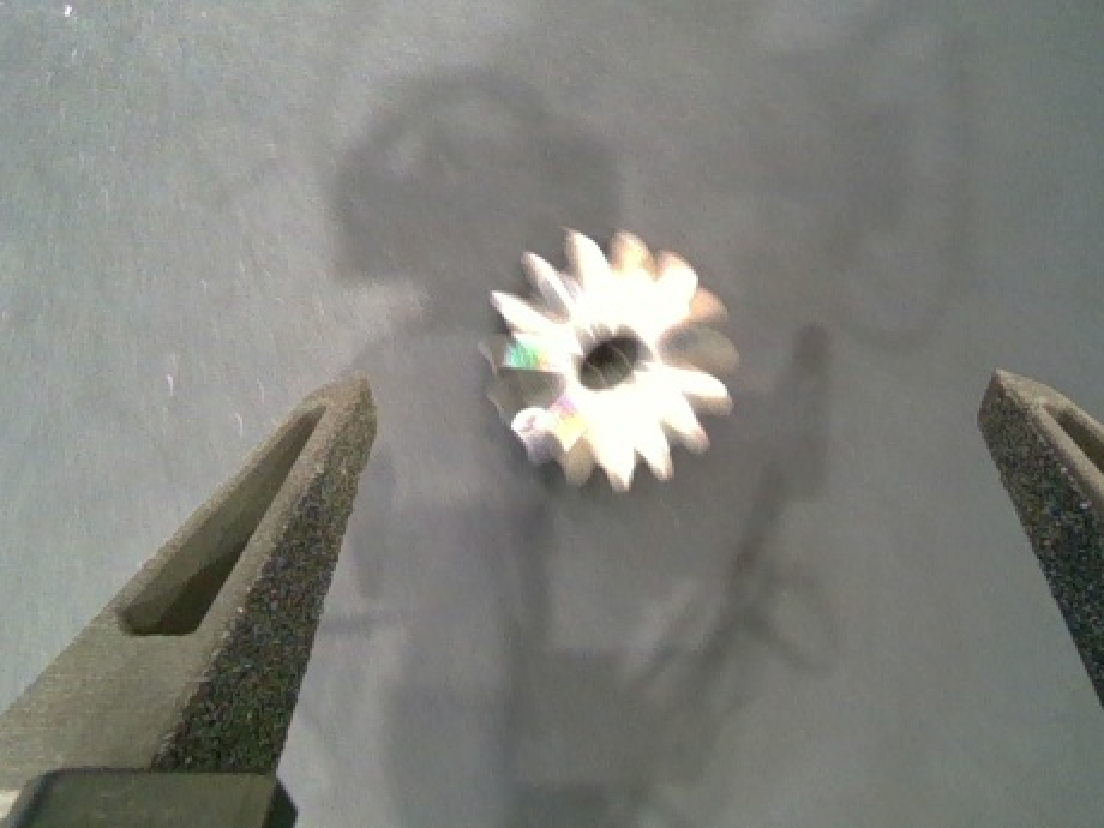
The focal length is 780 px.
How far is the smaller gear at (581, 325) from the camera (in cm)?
16.4
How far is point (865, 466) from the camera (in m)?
0.209
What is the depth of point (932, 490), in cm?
21.5
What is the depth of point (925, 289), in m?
0.196
